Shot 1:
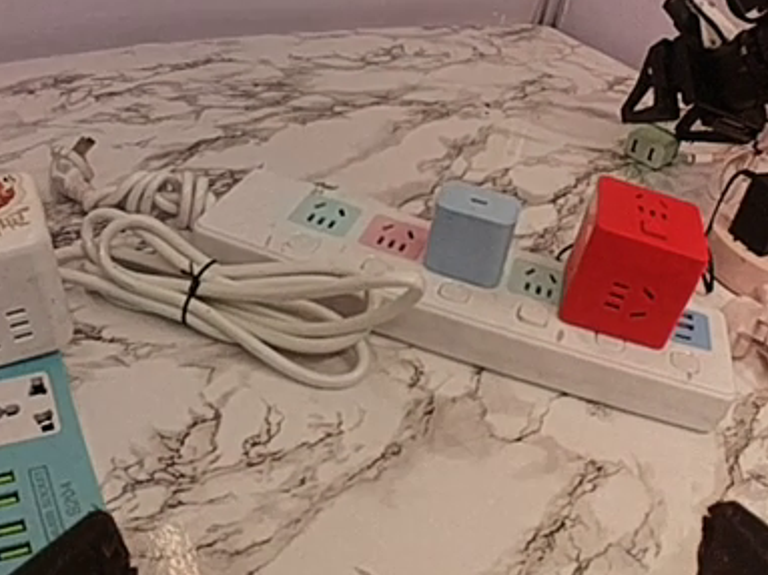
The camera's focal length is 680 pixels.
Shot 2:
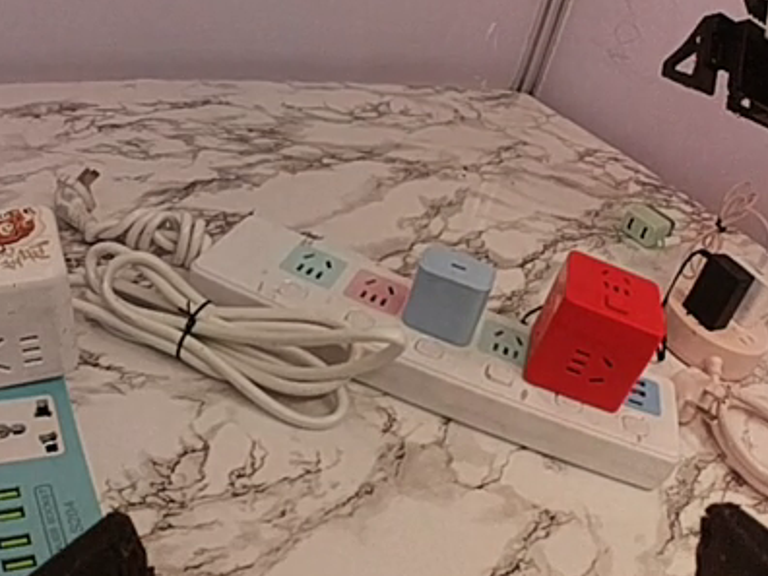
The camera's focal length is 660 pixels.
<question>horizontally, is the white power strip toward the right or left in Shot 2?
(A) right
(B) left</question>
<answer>(B)</answer>
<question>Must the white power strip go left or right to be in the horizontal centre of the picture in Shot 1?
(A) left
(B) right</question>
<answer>(A)</answer>
